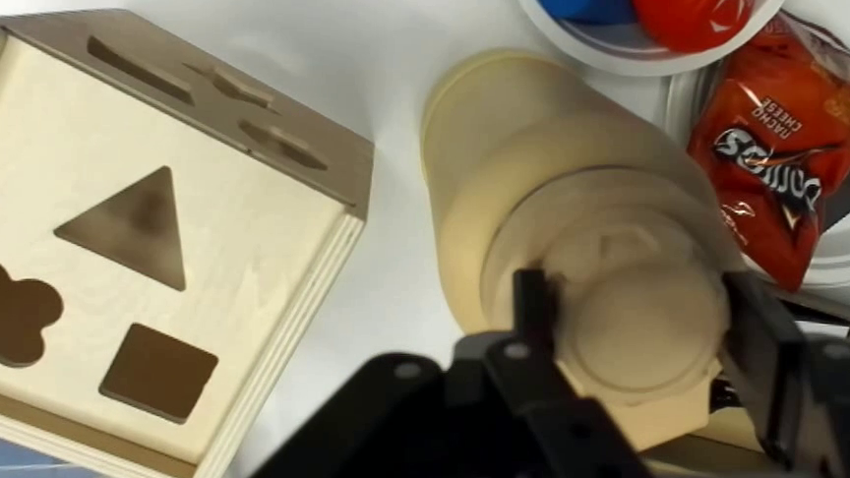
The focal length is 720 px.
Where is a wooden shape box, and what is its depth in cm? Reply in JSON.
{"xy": [122, 223], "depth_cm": 26.5}
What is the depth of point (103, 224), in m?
0.264
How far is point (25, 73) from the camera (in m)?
0.243
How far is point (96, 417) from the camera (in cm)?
28.8
